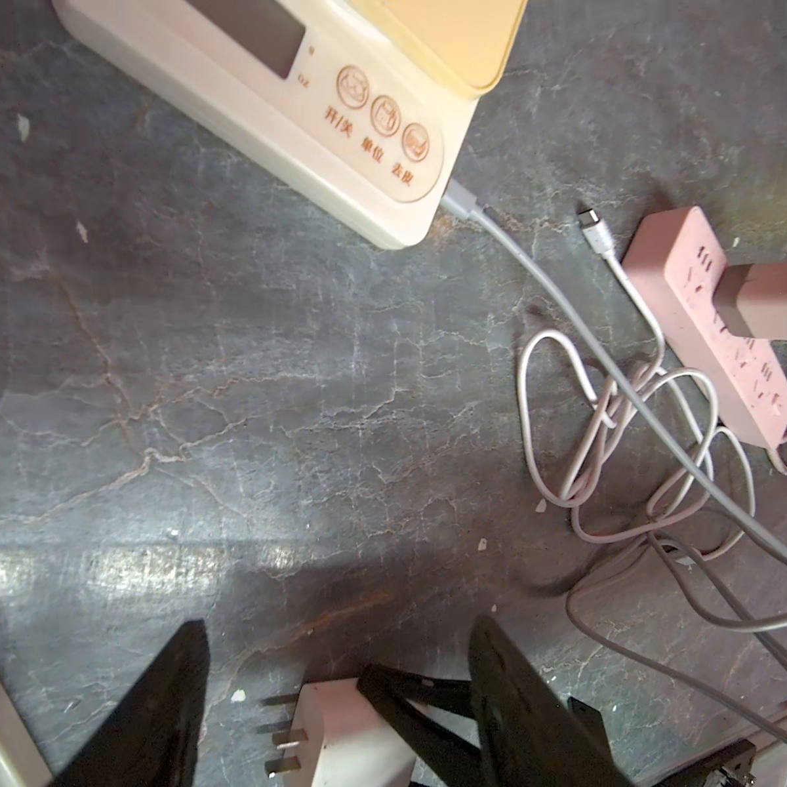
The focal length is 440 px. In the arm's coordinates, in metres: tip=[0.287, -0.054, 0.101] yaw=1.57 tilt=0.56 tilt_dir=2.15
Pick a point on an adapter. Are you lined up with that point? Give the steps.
Adapter: at (340, 736)
Going straight down, the gripper lands at: (231, 488)
Error right in the image ≈ 0.037 m
Error up in the image ≈ -0.104 m
Image right, in the arm's axes = (cos(yaw), sin(yaw)) = (cos(1.57), sin(1.57)) = (0.001, 1.000)
Image up, in the arm's axes = (-sin(yaw), cos(yaw)) = (-1.000, 0.001)
Move = error right * image right + error up * image up = 0.037 * (0.001, 1.000) + (-0.104) * (-1.000, 0.001) = (0.104, 0.037) m
Goal = tip + move = (0.287, -0.054) + (0.104, 0.037) = (0.391, -0.017) m
Length of the move = sqrt(0.104^2 + 0.037^2) = 0.110 m
Lined up (within 0.02 m)? 0.110 >= 0.02, so no
